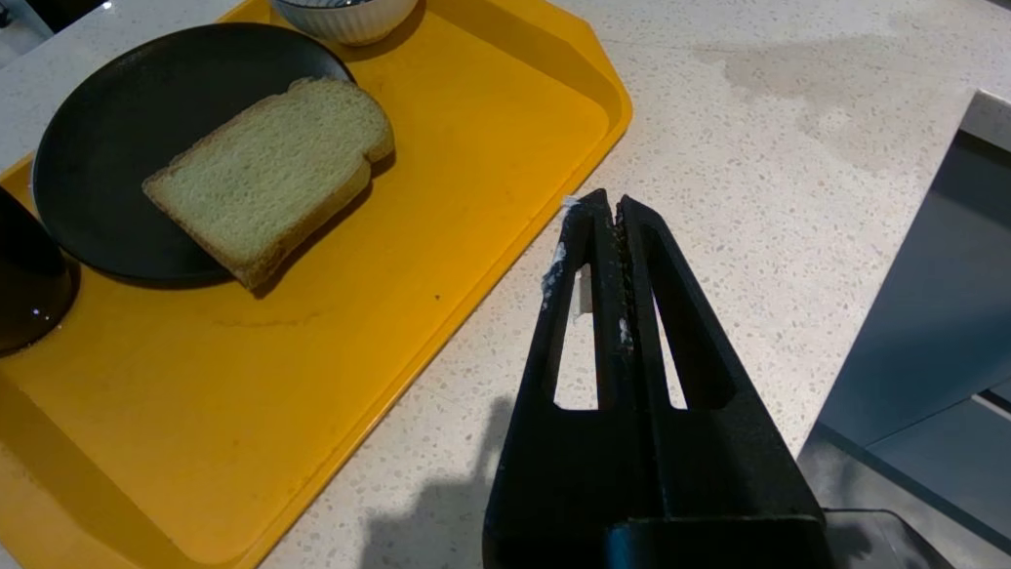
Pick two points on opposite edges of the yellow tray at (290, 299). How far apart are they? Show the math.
Physical size ≈ 42.1 cm
Edges: (0, 540), (599, 44)
Apparent size = √((599 - 0)² + (540 - 44)²) = 778 px
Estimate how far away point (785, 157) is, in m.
0.431
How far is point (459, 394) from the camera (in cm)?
34.8
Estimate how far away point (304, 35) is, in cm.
44.4
